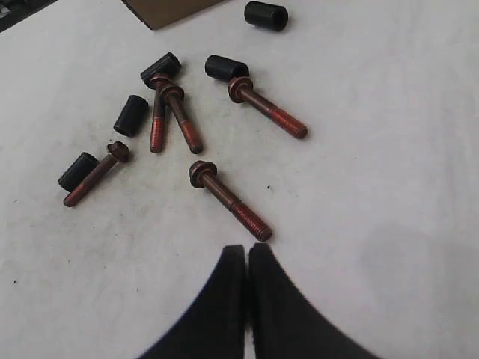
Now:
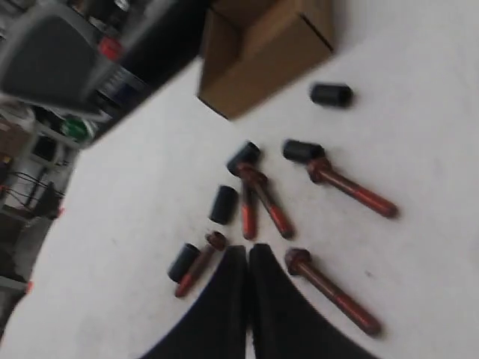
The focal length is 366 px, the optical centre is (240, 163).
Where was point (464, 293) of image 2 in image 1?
[353, 207]
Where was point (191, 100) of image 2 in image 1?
[111, 4]
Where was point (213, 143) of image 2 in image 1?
[131, 52]
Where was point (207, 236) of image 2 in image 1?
[109, 146]
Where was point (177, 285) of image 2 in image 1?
[68, 194]
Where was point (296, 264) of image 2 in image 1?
[201, 176]
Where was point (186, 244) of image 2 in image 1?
[84, 154]
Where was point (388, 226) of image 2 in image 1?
[297, 146]
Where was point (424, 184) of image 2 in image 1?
[337, 110]
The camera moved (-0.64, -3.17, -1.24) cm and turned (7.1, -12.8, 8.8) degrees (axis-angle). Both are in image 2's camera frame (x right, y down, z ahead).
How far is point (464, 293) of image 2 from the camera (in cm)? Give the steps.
Same point in image 1: (353, 207)
Lens distortion: small
With the camera's turn undone = (353, 207) rotated by (-7.1, 12.8, -8.8) degrees = (465, 234)
Disparity in y = 234 - 293 = -59 px
Pixels from centre = 234 - 163 = 71 px
Depth = (focal length * move down - pixels from centre * move ahead) / disparity = (366 * (-3.17) - 71 * (-1.24)) / (-59) = (-1160.22 - (-88.04)) / (-59) = -1072.18 / (-59) = 18.2 cm
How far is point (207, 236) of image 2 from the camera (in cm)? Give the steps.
Same point in image 1: (109, 146)
Lens distortion: small
With the camera's turn undone = (109, 146) rotated by (-7.1, 12.8, -8.8) degrees = (198, 204)
Disparity in y = 204 - 236 = -32 px
Pixels from centre = 204 - 163 = 41 px
Depth = (focal length * move down - pixels from centre * move ahead) / disparity = (366 * (-3.17) - 41 * (-1.24)) / (-32) = (-1160.22 - (-50.84)) / (-32) = -1109.38 / (-32) = 34.7 cm
